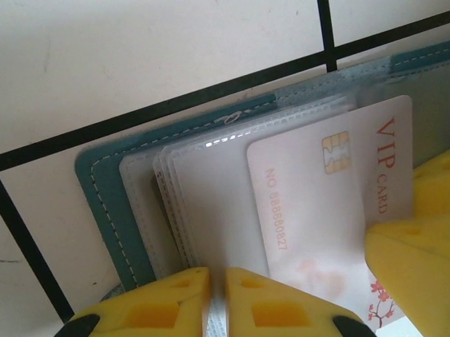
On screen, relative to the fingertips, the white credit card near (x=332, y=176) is higher.
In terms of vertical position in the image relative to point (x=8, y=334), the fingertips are further up.
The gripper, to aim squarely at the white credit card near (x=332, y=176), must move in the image up.
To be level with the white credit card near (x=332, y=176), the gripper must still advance 0.014 metres.
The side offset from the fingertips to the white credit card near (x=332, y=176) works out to 0.035 metres right.
